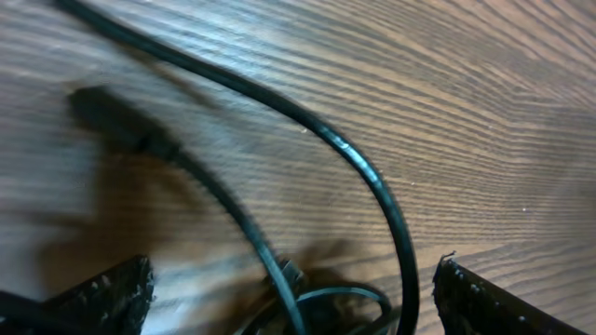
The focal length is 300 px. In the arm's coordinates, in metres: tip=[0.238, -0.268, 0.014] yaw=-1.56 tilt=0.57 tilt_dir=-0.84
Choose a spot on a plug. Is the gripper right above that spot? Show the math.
Plug: at (108, 114)
Going straight down, the gripper lands at: (269, 249)
Error right in the image: about -0.051 m
Error up in the image: about 0.049 m
Image right, in the arm's axes = (cos(yaw), sin(yaw)) = (cos(-1.56), sin(-1.56)) = (0.011, -1.000)
Image up, in the arm's axes = (-sin(yaw), cos(yaw)) = (1.000, 0.011)
Move = error right * image right + error up * image up = -0.051 * (0.011, -1.000) + 0.049 * (1.000, 0.011) = (0.048, 0.052) m
Goal = tip + move = (0.238, -0.268) + (0.048, 0.052) = (0.286, -0.216) m
Length of the move = sqrt(0.048^2 + 0.052^2) = 0.071 m
Lined up (within 0.02 m)? 0.071 >= 0.02, so no
